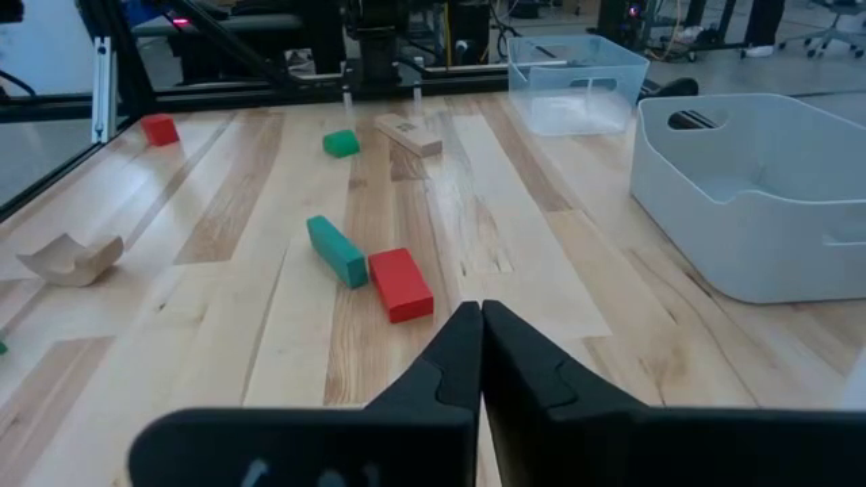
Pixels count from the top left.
Moving the plain light wood block seen at 68,263 only sideways to close the gap with the red block seen at 395,275, does it go right or left?
[a] left [b] right
b
Reading the image from right to left, which do you come to first, the red block seen at 395,275 or the plain light wood block seen at 68,263?
[a] the red block [b] the plain light wood block
a
With y measured downward from the top of the image, whose center has the higher y number, the plain light wood block seen at 68,263 or the small green block seen at 341,146?
[a] the small green block [b] the plain light wood block
b
